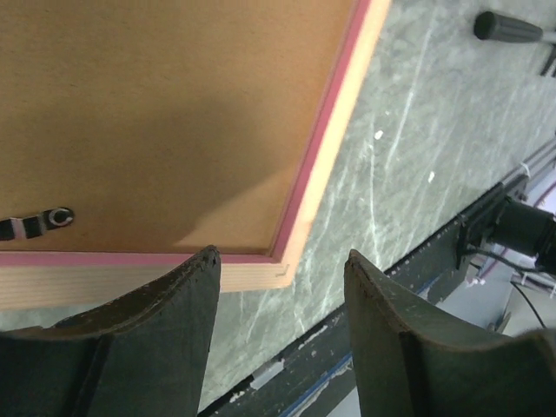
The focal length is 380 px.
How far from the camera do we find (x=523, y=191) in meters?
0.544

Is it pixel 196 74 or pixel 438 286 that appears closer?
pixel 196 74

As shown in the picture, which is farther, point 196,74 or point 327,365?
point 327,365

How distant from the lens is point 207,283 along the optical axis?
125 mm

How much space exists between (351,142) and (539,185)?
0.589 m

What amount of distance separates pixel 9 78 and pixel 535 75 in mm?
516

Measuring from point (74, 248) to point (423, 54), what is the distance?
244 millimetres

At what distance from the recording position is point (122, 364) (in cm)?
6.6

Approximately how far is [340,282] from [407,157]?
11.1 cm

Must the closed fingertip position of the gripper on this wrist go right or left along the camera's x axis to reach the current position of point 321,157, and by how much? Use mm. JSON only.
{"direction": "right", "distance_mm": 21}

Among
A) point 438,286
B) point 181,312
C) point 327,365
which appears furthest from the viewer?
point 438,286

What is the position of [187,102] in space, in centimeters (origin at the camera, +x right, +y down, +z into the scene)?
(-3.4, -4.0, 14.4)

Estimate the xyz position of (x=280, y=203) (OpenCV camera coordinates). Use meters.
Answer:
(0.001, -0.002, 0.195)

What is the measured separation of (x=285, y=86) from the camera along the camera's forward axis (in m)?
0.172

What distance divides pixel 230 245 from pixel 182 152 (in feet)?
0.178

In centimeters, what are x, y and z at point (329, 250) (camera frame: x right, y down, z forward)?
(3.7, 3.0, 26.2)

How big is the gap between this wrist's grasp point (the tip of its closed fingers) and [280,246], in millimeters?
50

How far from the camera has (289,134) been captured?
0.602 ft

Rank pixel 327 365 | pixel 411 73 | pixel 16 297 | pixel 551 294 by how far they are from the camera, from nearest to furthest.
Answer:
1. pixel 16 297
2. pixel 411 73
3. pixel 327 365
4. pixel 551 294

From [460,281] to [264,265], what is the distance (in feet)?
1.328

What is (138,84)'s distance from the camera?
0.427ft

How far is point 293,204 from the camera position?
19.7 centimetres

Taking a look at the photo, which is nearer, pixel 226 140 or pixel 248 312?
pixel 226 140

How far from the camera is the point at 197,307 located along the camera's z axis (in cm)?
11.3

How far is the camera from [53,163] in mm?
122

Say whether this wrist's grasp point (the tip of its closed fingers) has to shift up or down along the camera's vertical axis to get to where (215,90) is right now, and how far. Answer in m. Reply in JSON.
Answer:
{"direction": "up", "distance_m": 0.065}

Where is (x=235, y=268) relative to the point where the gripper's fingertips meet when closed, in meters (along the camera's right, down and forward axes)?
(-0.021, 0.010, 0.028)
